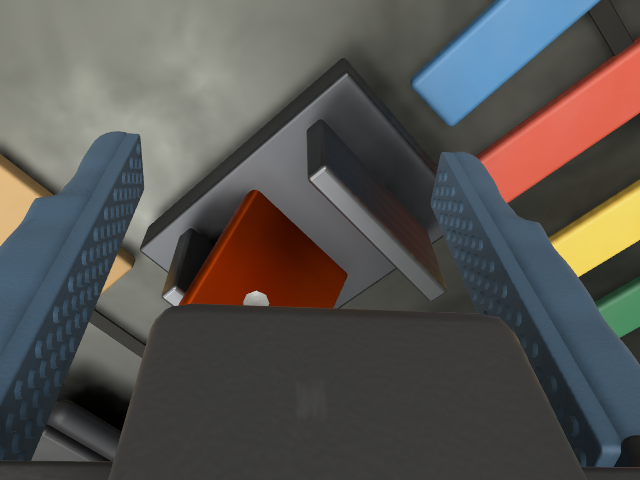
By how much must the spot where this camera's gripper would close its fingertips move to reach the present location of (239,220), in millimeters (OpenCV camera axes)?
(-30, 10, 113)

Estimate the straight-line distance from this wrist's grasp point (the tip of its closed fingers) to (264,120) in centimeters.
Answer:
13.7

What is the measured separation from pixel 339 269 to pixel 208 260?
0.08m

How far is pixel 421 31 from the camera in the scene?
0.906 ft

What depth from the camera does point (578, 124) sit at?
294 mm

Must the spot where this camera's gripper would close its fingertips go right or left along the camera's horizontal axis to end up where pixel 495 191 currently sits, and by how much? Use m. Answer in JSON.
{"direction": "right", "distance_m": 0.051}

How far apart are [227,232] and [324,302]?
64 millimetres

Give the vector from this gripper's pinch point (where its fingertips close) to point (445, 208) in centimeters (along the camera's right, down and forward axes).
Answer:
(4.1, 1.1, -0.8)

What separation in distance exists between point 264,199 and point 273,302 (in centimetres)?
5.0

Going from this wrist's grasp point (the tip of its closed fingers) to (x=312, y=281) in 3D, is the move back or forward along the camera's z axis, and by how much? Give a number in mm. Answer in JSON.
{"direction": "forward", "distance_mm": 135}

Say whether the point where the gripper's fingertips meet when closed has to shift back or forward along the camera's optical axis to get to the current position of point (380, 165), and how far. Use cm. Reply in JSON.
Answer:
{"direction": "forward", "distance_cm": 11.9}

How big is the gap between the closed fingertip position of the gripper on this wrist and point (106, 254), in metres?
0.06

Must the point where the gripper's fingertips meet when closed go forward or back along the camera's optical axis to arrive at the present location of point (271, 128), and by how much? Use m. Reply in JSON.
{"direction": "forward", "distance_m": 0.117}

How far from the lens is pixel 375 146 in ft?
0.92

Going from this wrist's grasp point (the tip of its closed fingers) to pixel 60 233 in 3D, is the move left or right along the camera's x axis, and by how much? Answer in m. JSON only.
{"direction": "left", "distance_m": 0.041}

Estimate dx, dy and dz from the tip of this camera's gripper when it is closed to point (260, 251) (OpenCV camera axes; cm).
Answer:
(-2.0, 2.5, 11.8)

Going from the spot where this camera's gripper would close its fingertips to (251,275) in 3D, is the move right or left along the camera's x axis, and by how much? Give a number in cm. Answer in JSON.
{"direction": "left", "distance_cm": 2.4}

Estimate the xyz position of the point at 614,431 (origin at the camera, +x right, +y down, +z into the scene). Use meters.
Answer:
(0.042, 0.027, 0.085)

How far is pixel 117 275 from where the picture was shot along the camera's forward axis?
33.3 cm

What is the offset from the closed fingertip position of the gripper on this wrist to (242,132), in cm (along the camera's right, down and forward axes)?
(-3.1, -3.4, 13.3)
